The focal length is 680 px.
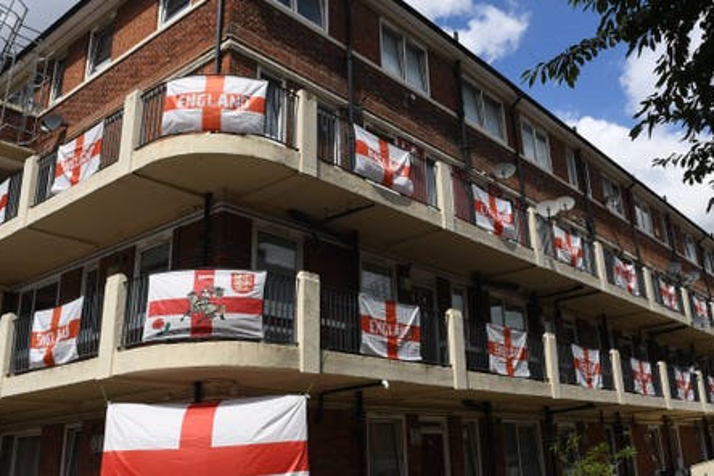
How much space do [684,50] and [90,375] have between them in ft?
31.5

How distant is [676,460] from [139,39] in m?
25.0

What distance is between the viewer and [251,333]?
33.2ft

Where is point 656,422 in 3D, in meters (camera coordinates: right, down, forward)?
(11.60, 7.11, 26.29)

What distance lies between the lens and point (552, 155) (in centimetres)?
2345

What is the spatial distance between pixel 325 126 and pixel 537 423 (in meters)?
11.5

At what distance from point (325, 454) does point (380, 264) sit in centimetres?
418

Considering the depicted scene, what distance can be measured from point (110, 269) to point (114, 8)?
652 centimetres

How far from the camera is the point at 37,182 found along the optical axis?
14.0 metres

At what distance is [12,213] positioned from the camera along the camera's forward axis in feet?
47.3

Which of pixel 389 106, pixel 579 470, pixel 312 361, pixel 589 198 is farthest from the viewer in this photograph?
pixel 589 198

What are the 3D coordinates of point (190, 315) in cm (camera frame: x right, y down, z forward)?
(-240, 112, 1006)

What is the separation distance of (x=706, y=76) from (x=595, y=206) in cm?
2007

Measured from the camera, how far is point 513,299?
741 inches

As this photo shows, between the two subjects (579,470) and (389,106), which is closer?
(579,470)

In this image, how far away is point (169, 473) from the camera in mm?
9525

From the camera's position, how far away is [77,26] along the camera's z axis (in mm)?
17466

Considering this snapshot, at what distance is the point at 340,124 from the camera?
1281 centimetres

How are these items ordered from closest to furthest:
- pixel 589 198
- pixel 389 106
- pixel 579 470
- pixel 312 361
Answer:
pixel 312 361 < pixel 579 470 < pixel 389 106 < pixel 589 198

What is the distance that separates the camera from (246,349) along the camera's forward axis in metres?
9.96

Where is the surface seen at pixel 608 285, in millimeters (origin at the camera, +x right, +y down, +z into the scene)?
(7535, 1418, 20207)

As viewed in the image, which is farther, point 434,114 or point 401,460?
point 434,114
